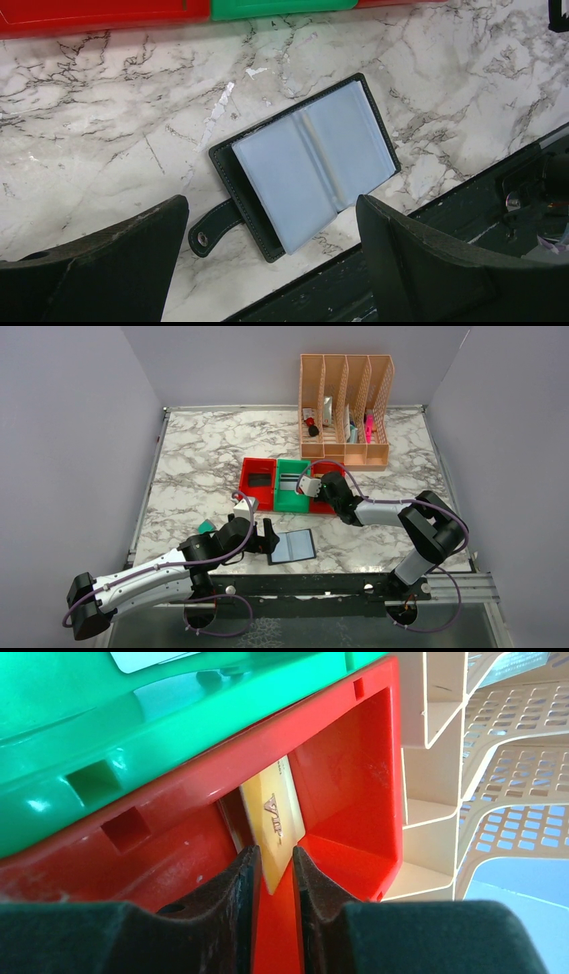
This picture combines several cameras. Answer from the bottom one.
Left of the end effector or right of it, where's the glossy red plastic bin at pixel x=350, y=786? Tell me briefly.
My answer: right.
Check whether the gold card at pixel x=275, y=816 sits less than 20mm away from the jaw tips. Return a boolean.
false
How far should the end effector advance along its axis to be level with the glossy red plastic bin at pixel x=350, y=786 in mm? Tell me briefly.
Roughly 37mm ahead of the tips.
